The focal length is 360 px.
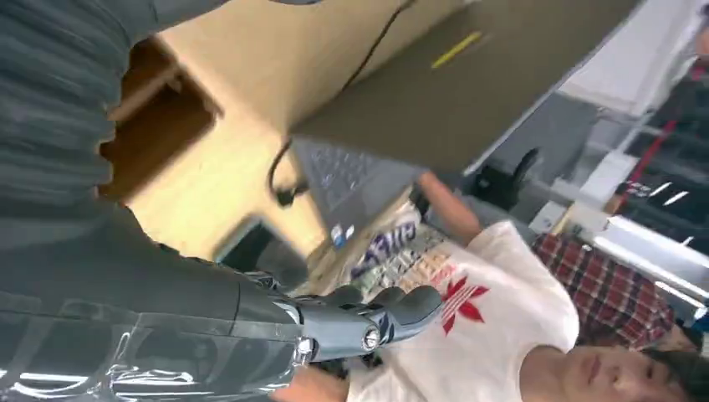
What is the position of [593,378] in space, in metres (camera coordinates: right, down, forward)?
(0.380, 0.280, 0.572)

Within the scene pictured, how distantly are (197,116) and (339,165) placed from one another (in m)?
0.271

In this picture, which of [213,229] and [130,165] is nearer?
[130,165]

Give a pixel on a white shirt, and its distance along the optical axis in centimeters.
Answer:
[502,293], 75.7 centimeters

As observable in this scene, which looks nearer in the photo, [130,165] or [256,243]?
[130,165]

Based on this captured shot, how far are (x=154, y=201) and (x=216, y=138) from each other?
0.080m

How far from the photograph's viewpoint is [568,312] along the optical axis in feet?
2.386

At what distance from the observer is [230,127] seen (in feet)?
1.118

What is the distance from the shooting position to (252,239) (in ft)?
1.440

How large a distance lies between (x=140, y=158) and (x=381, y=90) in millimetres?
236

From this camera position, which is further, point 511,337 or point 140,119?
point 511,337

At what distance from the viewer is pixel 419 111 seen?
0.302m

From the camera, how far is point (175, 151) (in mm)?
205

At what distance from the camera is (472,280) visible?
2.586 feet

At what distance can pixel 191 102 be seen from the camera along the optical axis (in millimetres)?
220

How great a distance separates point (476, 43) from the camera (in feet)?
1.193

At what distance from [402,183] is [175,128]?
0.461 m

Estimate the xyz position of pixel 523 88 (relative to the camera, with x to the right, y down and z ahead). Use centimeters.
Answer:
(12.3, -8.5, 26.3)
